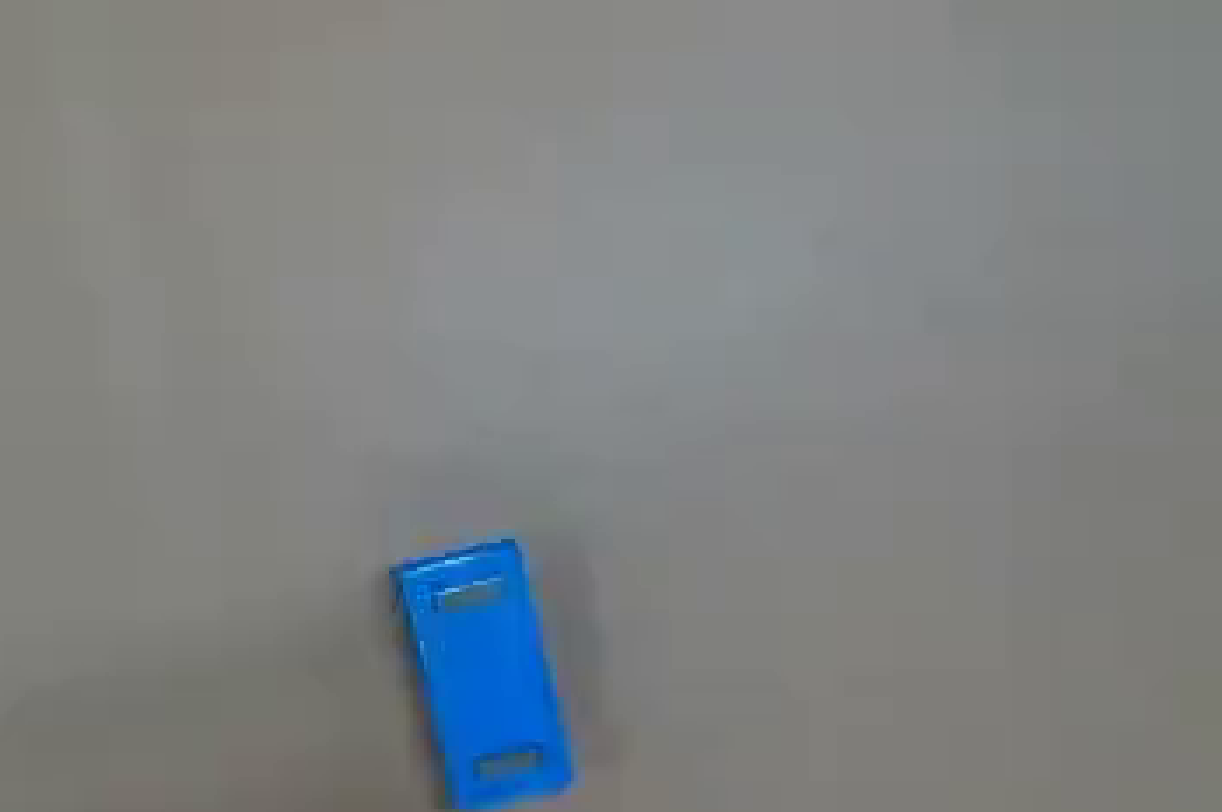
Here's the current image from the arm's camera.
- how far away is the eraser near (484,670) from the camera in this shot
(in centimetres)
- Its depth is about 56.4 cm.
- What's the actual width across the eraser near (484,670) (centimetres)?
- Roughly 5.7 cm.
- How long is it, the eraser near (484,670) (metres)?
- 0.109 m or so.
